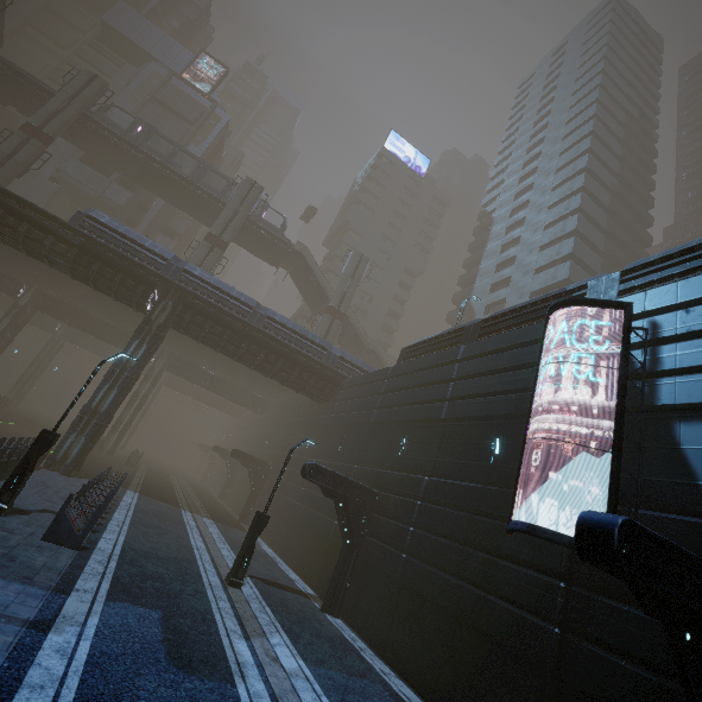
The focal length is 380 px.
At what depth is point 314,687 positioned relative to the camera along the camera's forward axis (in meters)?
8.89

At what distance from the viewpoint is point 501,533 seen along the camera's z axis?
1086cm

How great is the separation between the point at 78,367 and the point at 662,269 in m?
83.1

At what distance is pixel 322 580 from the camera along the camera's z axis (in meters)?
18.0

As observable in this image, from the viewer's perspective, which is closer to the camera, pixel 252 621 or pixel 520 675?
pixel 520 675

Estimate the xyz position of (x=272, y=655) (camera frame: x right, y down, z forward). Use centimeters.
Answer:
(-193, 744, 956)

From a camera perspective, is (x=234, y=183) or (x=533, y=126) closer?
(x=234, y=183)

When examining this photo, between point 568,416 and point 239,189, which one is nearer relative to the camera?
point 568,416

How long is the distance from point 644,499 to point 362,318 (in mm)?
53259

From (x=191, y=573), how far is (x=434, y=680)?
8.28m

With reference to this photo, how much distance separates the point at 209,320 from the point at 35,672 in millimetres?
20759

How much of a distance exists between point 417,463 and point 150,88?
62.4m

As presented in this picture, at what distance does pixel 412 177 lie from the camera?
234ft

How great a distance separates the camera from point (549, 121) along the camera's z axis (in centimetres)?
5098

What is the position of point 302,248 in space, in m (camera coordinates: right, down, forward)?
(-5.65, -11.85, 43.47)

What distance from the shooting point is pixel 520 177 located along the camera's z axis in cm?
5033

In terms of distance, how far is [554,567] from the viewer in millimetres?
9241

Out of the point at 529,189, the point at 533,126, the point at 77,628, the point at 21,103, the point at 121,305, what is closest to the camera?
the point at 77,628

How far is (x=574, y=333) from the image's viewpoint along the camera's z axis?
12154 mm

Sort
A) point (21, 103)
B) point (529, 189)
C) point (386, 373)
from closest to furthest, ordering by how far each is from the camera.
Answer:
point (386, 373) → point (21, 103) → point (529, 189)

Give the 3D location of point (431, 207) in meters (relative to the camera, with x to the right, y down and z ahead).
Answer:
(15.41, -27.65, 71.97)

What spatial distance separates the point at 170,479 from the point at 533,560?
41318 millimetres

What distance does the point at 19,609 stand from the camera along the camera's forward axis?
280 inches
